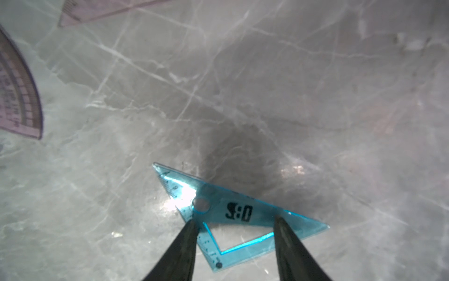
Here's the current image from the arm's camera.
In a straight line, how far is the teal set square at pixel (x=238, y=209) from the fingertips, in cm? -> About 1.1 cm
